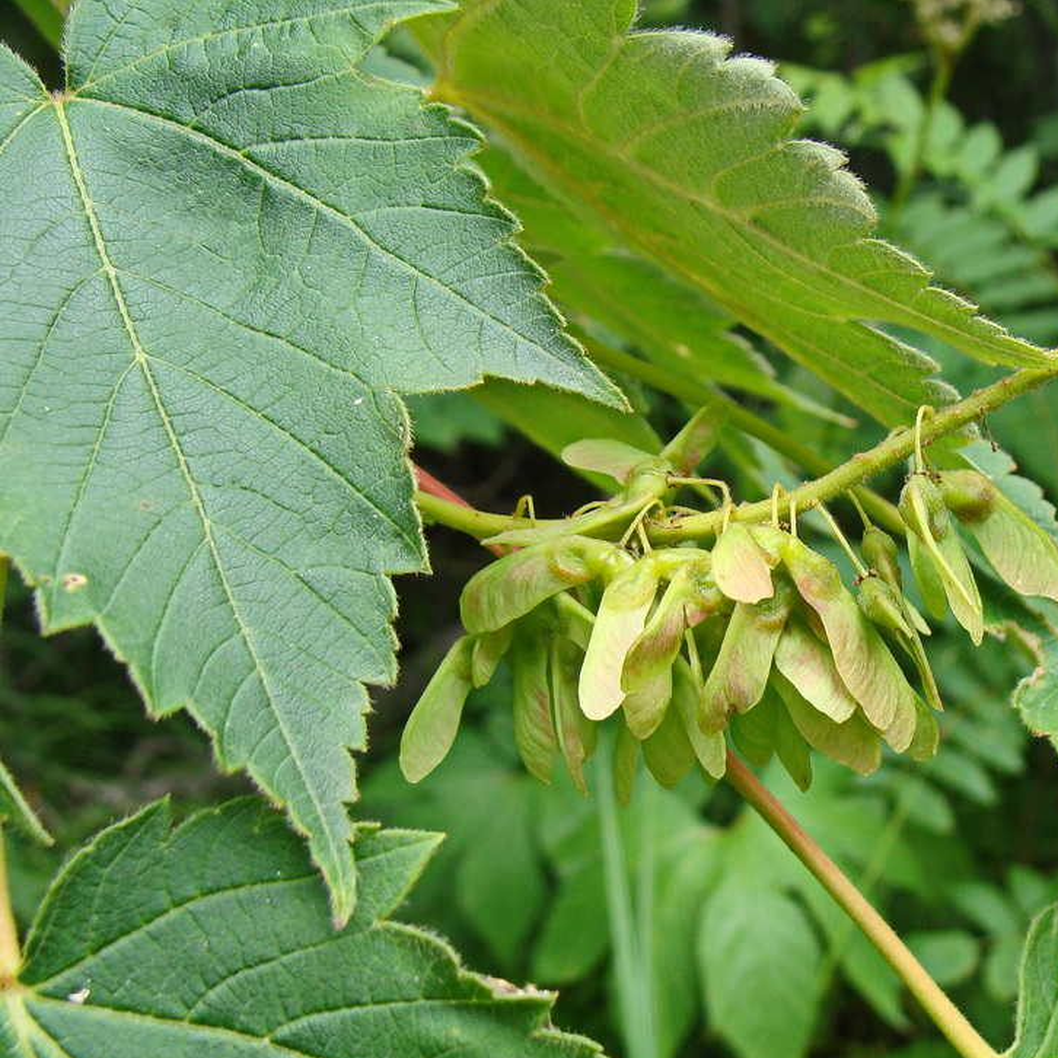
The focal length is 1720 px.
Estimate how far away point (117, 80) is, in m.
0.21
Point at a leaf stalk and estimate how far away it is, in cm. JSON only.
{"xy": [867, 921], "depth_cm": 21.6}
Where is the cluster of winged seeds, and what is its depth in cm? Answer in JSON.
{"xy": [727, 636], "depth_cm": 19.5}
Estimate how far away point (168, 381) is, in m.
0.19
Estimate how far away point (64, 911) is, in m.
0.20
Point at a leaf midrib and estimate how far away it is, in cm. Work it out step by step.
Position in the image: (188, 480)
Edges: (54, 107), (340, 864)
Span in the image = √((340 − 54)² + (864 − 107)²) = 809 px
Real span ≈ 8.4 cm
Depth = focal length × real span ÷ span in the image = 1720 × 8.4 ÷ 809 = 17.9 cm
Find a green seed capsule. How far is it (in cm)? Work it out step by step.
Position in the image: (856, 647)
Edges: (796, 542), (908, 743)
Span in the image = √((908 − 796)² + (743 − 542)²) = 230 px
Real span ≈ 2.6 cm
Depth = focal length × real span ÷ span in the image = 1720 × 2.6 ÷ 230 = 19.4 cm
